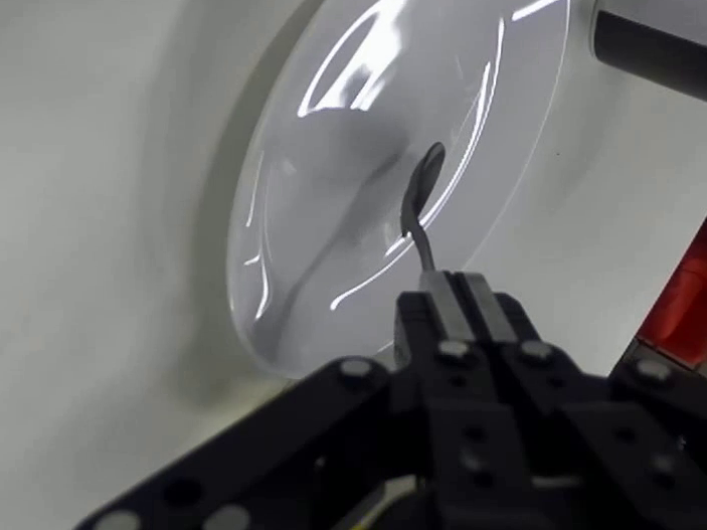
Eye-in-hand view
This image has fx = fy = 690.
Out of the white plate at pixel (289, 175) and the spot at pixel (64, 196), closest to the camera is the spot at pixel (64, 196).
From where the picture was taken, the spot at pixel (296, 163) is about 222 mm away.
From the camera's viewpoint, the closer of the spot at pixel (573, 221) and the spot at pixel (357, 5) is the spot at pixel (357, 5).
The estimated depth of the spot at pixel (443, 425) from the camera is 98 mm.
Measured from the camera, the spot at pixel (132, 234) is 188 mm away.
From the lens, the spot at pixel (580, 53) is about 363 mm away.
